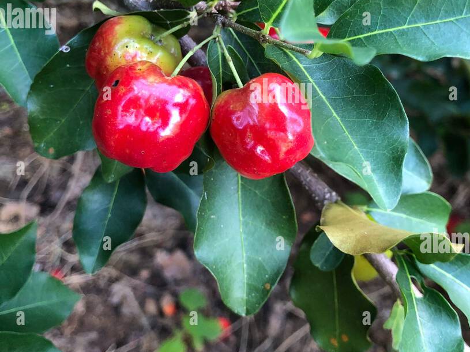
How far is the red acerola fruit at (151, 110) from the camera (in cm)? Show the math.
Edge pixels: (97, 97), (200, 138)
Actual size ≈ 2.1 cm
Apparent size = √((200 - 97)² + (138 - 97)²) = 111 px
Focal length ≈ 670 px
Distance = focal length · actual size / apparent size = 670 · 2.1 / 111 = 12.7 cm
